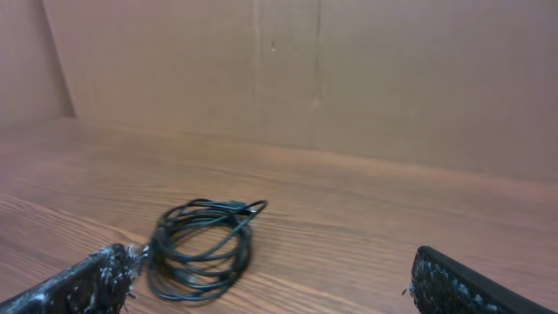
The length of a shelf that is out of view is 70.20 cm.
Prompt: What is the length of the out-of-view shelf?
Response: The out-of-view shelf is 70.20 cm long.

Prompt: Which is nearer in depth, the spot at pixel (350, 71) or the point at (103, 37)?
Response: The spot at pixel (350, 71)

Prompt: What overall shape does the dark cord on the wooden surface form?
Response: A loose, roughly oval coil

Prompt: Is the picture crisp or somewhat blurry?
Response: Somewhat blurry

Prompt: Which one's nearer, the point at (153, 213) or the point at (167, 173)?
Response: The point at (153, 213)

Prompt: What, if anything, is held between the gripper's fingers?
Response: Nothing

